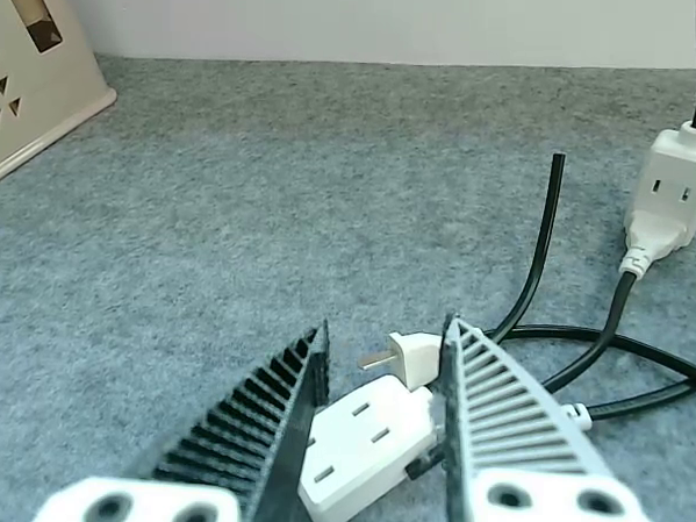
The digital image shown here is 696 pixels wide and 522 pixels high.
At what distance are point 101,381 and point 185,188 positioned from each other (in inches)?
5.39

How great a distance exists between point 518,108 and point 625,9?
94 mm

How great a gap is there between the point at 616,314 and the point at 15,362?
0.26 metres

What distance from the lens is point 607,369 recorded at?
0.20m

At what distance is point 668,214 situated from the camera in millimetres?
227

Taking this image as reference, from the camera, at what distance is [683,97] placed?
32.6 cm

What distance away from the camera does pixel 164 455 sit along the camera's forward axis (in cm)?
8.8

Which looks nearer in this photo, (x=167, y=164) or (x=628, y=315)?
(x=628, y=315)

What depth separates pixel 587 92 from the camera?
1.129 feet

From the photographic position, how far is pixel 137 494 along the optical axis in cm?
7.4

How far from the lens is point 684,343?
0.20 metres

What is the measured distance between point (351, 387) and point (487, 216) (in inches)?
4.69

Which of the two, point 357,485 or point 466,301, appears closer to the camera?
point 357,485

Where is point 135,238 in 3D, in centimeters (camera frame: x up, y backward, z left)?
(1.2, -29.3, 11.8)

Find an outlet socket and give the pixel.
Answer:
(358, 447)

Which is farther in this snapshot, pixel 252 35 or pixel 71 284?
pixel 252 35

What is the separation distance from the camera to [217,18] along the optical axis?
16.49 inches

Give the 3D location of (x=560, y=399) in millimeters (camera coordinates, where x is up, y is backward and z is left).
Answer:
(-51, -192, -78)
